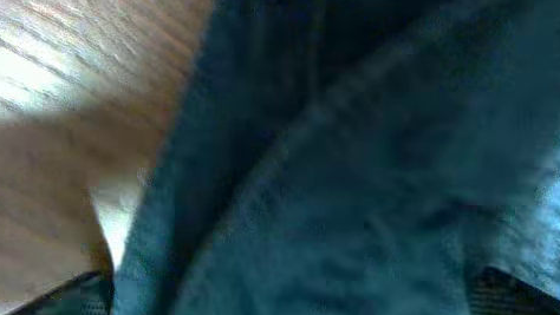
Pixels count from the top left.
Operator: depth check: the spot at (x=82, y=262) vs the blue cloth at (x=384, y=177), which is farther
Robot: blue cloth at (x=384, y=177)
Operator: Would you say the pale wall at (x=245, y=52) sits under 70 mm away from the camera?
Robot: pale wall not visible
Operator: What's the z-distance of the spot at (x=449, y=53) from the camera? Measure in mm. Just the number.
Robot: 110
